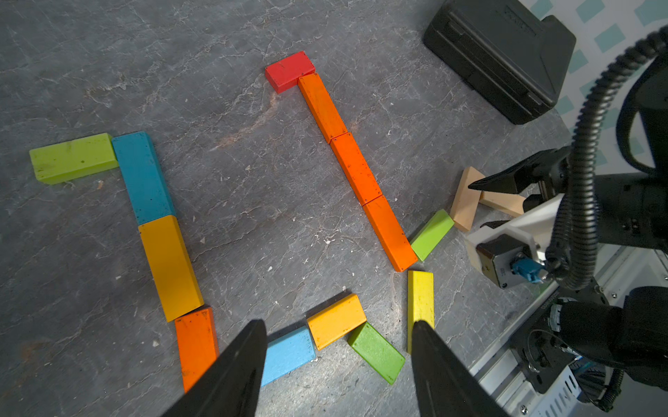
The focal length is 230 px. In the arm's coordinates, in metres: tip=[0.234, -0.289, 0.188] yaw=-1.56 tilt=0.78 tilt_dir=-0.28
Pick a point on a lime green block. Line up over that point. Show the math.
Lime green block: at (66, 161)
Spot straight below the gripper: (293, 295)
Gap right in the image ~ -0.219 m
Gap up in the image ~ 0.118 m
Image right, in the arm's axes = (cos(yaw), sin(yaw)) = (cos(-1.56), sin(-1.56)) = (0.011, -1.000)
Image up, in the arm's axes = (-sin(yaw), cos(yaw)) = (1.000, 0.011)
Move = gap right * image right + gap up * image up = -0.219 * (0.011, -1.000) + 0.118 * (1.000, 0.011) = (0.116, 0.220) m
New position = tip + move = (0.234, -0.289) + (0.116, 0.220) = (0.350, -0.069) m
Distance to move = sqrt(0.116**2 + 0.220**2) = 0.249 m
Lined up already (within 0.02 m)? 0.249 >= 0.02, so no
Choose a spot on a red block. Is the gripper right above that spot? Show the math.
Red block: at (284, 73)
Spot straight below the gripper: (293, 295)
Gap right in the image ~ -0.025 m
Gap up in the image ~ 0.257 m
Image right, in the arm's axes = (cos(yaw), sin(yaw)) = (cos(-1.56), sin(-1.56)) = (0.011, -1.000)
Image up, in the arm's axes = (-sin(yaw), cos(yaw)) = (1.000, 0.011)
Move = gap right * image right + gap up * image up = -0.025 * (0.011, -1.000) + 0.257 * (1.000, 0.011) = (0.257, 0.028) m
New position = tip + move = (0.234, -0.289) + (0.257, 0.028) = (0.491, -0.261) m
Distance to move = sqrt(0.257**2 + 0.028**2) = 0.259 m
Lined up (within 0.02 m)? 0.259 >= 0.02, so no
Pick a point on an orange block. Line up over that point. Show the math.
Orange block: at (388, 230)
Spot straight below the gripper: (293, 295)
Gap right in the image ~ 0.112 m
Gap up in the image ~ 0.070 m
Image right, in the arm's axes = (cos(yaw), sin(yaw)) = (cos(-1.56), sin(-1.56)) = (0.011, -1.000)
Image up, in the arm's axes = (-sin(yaw), cos(yaw)) = (1.000, 0.011)
Move = gap right * image right + gap up * image up = 0.112 * (0.011, -1.000) + 0.070 * (1.000, 0.011) = (0.071, -0.111) m
New position = tip + move = (0.234, -0.289) + (0.071, -0.111) = (0.305, -0.400) m
Distance to move = sqrt(0.071**2 + (-0.111)**2) = 0.132 m
Lined up already (within 0.02 m)? 0.132 >= 0.02, so no
